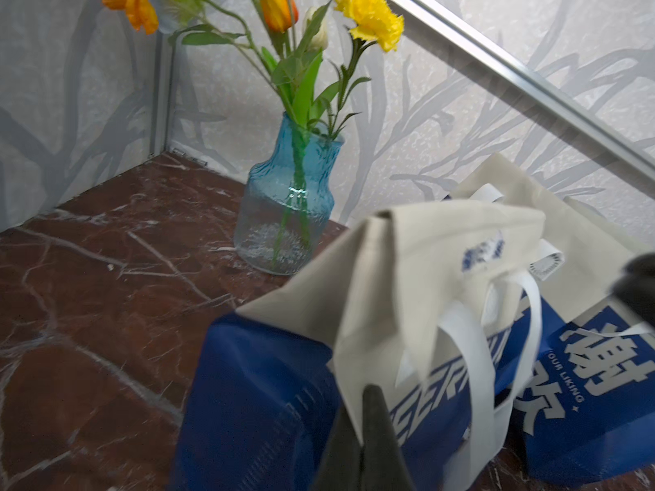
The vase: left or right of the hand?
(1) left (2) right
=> 1
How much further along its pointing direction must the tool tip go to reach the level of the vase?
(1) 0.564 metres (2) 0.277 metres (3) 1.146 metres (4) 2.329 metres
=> 2
